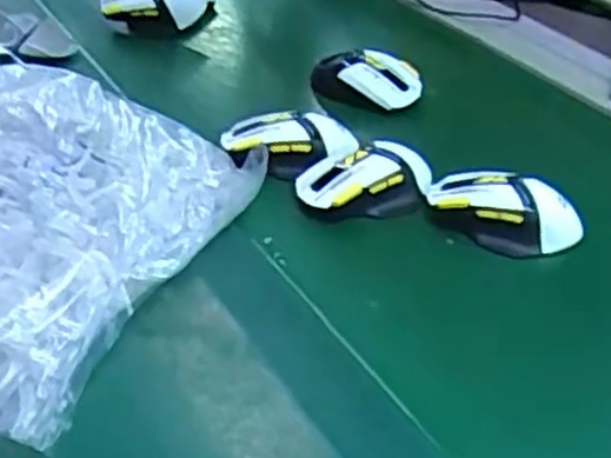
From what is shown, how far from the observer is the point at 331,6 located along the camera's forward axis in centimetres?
124.1

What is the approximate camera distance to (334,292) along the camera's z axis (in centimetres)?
60.5

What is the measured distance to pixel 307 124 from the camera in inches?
27.97

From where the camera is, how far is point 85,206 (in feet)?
2.033

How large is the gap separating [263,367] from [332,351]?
0.157 feet

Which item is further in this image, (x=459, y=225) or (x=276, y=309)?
(x=459, y=225)

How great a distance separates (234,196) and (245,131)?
0.102m

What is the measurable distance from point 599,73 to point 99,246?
55.5 cm

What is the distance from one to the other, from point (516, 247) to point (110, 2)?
2.006 ft

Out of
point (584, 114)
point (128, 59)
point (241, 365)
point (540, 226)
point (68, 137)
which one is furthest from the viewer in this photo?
point (128, 59)

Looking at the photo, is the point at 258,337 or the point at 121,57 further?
the point at 121,57

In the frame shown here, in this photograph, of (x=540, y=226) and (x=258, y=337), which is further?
(x=540, y=226)

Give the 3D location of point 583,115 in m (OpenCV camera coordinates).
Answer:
(0.292, -0.118, 0.835)

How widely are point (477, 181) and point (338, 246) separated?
12.5 centimetres

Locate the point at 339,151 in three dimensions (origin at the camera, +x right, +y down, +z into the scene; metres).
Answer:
(0.029, -0.066, 0.690)

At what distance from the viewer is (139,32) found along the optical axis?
3.194 ft

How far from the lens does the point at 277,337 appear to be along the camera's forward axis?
1.830 ft

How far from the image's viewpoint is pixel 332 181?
2.153 ft

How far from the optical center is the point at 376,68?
0.805m

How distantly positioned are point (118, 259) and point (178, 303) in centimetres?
5.1

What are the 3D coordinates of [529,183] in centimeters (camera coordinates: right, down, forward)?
(17.6, -3.6, 62.9)

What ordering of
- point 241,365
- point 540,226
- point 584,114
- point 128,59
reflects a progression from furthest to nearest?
point 128,59 → point 584,114 → point 540,226 → point 241,365

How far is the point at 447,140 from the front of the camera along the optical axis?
1087mm
